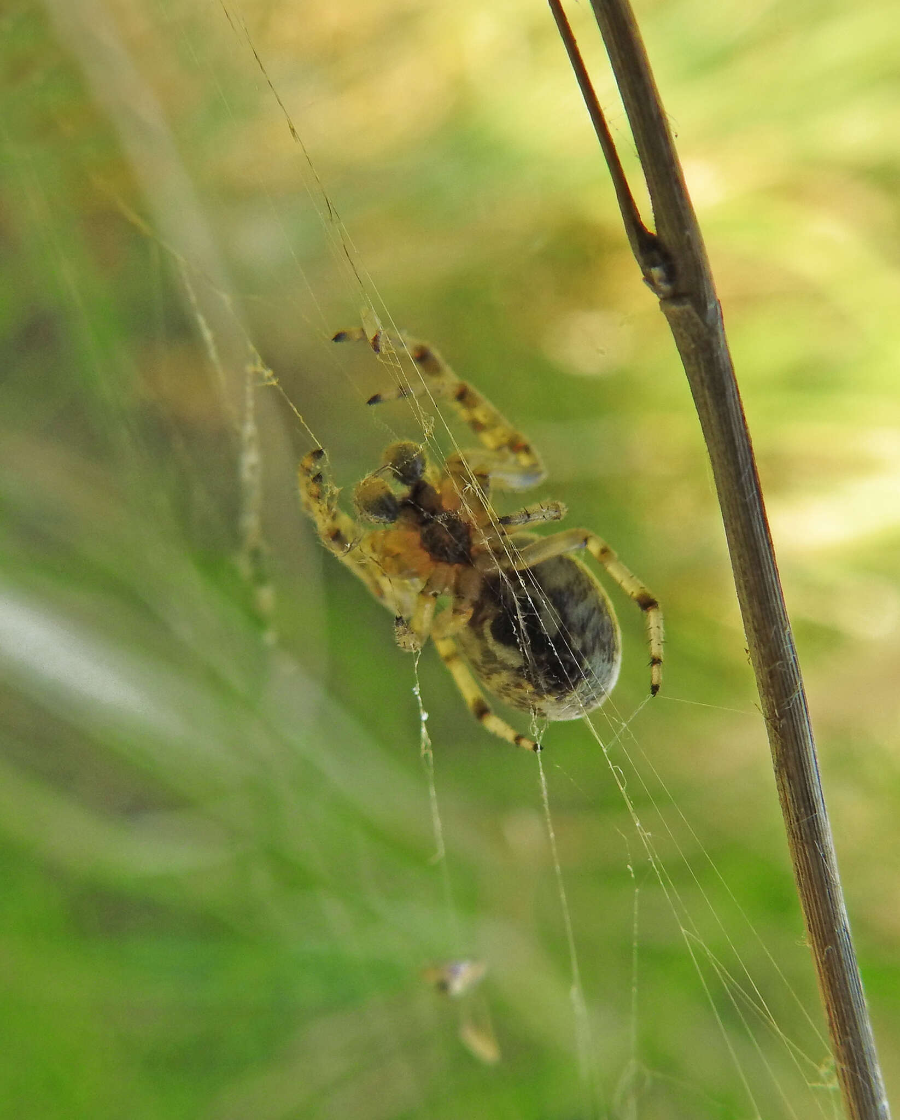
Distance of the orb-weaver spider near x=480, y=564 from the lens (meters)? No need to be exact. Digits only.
0.04
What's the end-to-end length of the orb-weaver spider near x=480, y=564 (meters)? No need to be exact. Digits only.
0.02
